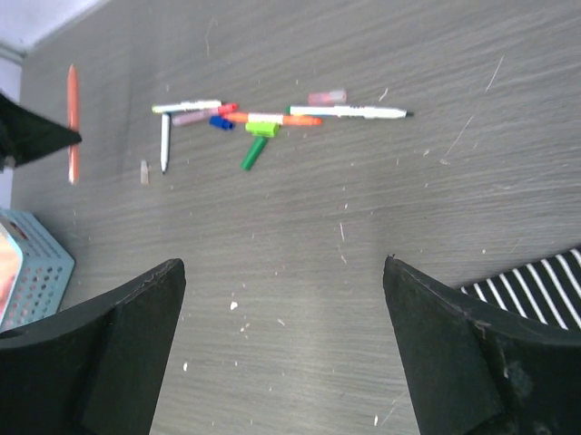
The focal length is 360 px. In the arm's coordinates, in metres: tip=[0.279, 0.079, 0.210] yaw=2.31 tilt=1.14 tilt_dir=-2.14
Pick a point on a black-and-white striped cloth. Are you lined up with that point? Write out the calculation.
Black-and-white striped cloth: pixel (541, 290)
Going straight down, the gripper lands at: (395, 278)
Error right in the image ≈ 0.105 m
Error up in the image ≈ -0.011 m
Image right, in the arm's axes = (cos(yaw), sin(yaw)) = (cos(2.31), sin(2.31)) = (-0.674, 0.739)
Image up, in the arm's axes = (-sin(yaw), cos(yaw)) = (-0.739, -0.674)
Move = error right × image right + error up × image up = 0.105 × (-0.674, 0.739) + (-0.011) × (-0.739, -0.674) = (-0.063, 0.085) m
Target = tip + move = (0.279, 0.079) + (-0.063, 0.085) = (0.216, 0.164) m
Length of the move = √((-0.063)² + 0.085²) = 0.106 m
Lined up (within 0.02 m)? 0.106 ≥ 0.02, so no
